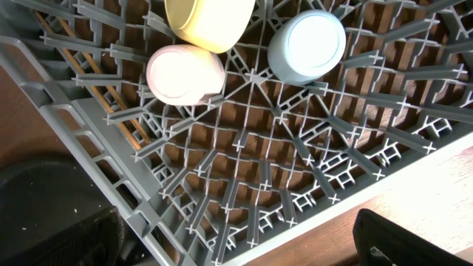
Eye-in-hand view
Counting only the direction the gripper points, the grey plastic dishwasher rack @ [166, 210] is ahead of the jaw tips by 19.1 cm.
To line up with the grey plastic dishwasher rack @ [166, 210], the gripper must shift left.
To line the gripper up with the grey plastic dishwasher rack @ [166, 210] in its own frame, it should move 9.8 cm to the left and 17.3 cm down.
